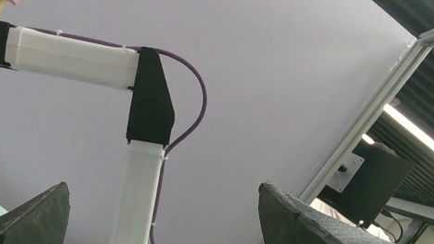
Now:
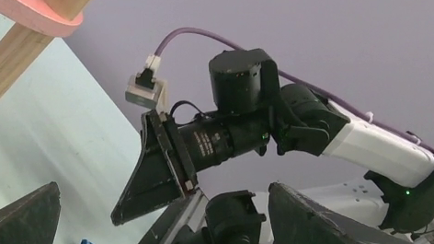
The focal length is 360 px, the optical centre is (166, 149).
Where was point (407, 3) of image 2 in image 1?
[230, 60]
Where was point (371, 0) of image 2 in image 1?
[202, 62]
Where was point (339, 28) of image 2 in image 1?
[184, 88]
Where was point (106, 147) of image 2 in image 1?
out of view
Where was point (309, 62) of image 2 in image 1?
hidden
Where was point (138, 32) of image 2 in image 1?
[2, 122]
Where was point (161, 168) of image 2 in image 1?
out of view
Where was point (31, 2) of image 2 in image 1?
out of view
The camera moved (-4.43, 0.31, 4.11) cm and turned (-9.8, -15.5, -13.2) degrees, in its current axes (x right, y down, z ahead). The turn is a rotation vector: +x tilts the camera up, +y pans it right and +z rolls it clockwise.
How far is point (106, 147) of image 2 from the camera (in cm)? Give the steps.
Same point in image 1: out of view, so can't triangulate
Depth by eye ≈ 64.8 cm
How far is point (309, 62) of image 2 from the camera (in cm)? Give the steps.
Same point in image 1: hidden, so can't triangulate
Depth by eye ≈ 76.2 cm
